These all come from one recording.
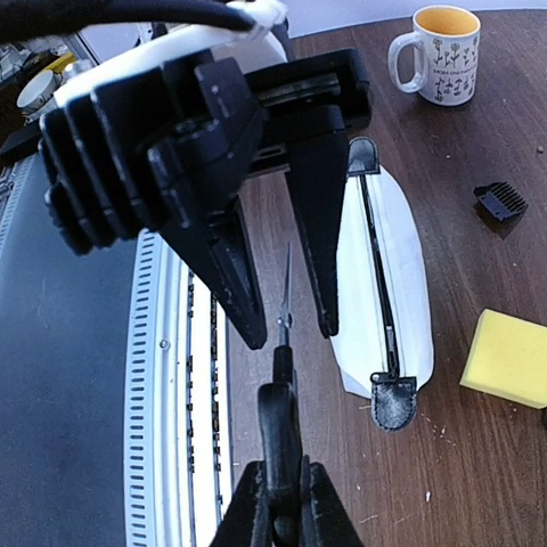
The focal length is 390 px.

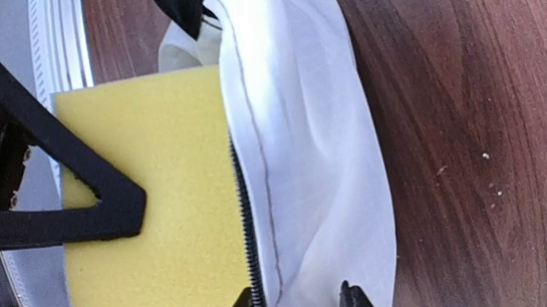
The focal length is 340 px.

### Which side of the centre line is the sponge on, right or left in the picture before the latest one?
Right.

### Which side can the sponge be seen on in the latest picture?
Left.

